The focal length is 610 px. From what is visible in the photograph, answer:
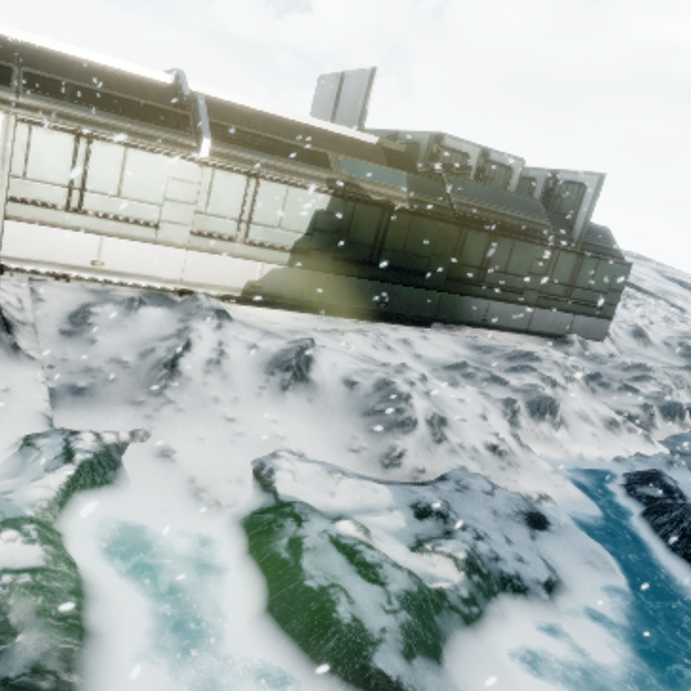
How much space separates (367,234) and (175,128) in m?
5.12

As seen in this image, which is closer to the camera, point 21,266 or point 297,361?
point 297,361

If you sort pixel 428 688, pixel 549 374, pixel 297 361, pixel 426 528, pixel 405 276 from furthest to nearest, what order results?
pixel 405 276 → pixel 549 374 → pixel 297 361 → pixel 426 528 → pixel 428 688

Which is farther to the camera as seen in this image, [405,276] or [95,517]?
[405,276]

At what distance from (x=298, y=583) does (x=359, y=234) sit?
10.4 m

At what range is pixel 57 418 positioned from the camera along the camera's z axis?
7369 mm

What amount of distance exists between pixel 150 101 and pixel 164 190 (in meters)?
2.09

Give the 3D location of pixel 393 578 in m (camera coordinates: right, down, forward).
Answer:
(0.40, 2.14, 5.79)

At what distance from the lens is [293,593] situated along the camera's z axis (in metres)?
5.36

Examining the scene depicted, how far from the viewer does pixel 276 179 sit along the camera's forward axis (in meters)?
13.0

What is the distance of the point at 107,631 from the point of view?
4551 millimetres

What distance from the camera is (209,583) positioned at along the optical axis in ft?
19.0

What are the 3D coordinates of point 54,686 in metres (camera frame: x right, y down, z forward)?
(-1.93, 2.26, 3.78)

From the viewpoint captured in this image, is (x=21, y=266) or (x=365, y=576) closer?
(x=365, y=576)

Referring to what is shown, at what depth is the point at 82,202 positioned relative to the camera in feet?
35.9

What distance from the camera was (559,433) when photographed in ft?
41.3

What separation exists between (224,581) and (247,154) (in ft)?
32.2

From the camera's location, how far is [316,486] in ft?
25.3

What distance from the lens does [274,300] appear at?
45.8 feet

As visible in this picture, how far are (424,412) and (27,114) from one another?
28.7 feet

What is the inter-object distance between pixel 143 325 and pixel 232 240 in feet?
12.6

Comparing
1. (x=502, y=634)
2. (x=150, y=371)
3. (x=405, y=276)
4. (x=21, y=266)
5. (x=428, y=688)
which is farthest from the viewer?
(x=405, y=276)

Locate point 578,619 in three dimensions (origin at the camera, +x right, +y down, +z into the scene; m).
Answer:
(2.36, 2.88, 6.94)
